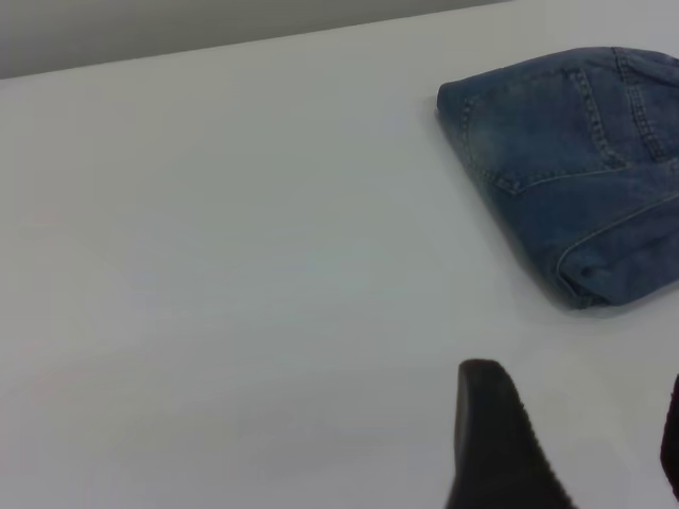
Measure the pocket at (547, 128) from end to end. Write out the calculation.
Physical size ≈ 12.5 cm
Edge pixels: (466, 149), (600, 116)
Size in pixels = √((600 − 466)² + (149 − 116)²) = 138 px
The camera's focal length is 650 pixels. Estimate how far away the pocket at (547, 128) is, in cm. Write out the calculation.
Depth = focal length × physical size ÷ size in pixels = 650 × 12.5 ÷ 138 = 58.9 cm
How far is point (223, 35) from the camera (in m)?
0.773
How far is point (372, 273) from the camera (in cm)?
52.8
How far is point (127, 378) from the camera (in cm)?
47.3
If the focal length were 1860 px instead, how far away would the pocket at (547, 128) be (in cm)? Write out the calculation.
Depth = focal length × physical size ÷ size in pixels = 1860 × 12.5 ÷ 138 = 168.5 cm
